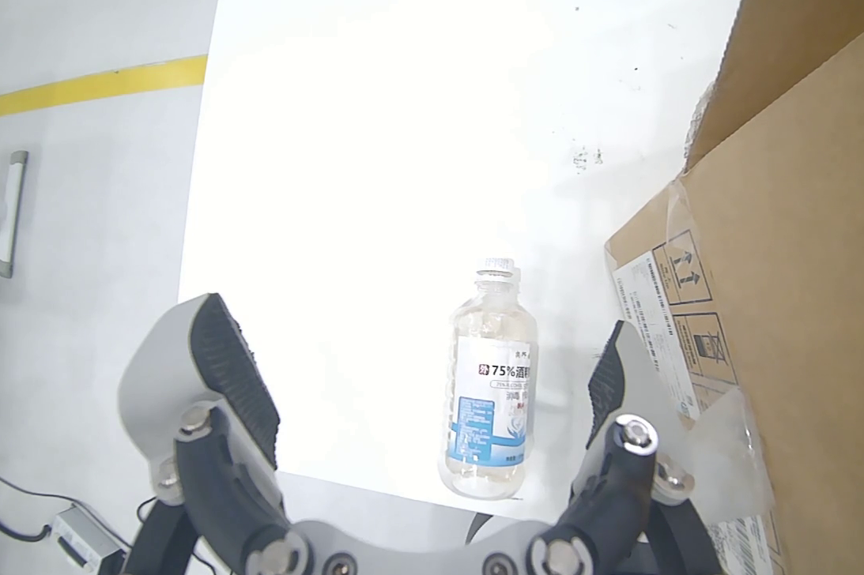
Question: How much jaw opening does the blue-and-white label at (492, 370) require? Give it in millimetres.
Answer: 55 mm.

Question: The blue-and-white label at (492, 370) — real length? Give it in millimetres.
Answer: 89 mm.

Question: Depth reading at the blue-and-white label at (492, 370)? Give it in millimetres.
Answer: 269 mm.

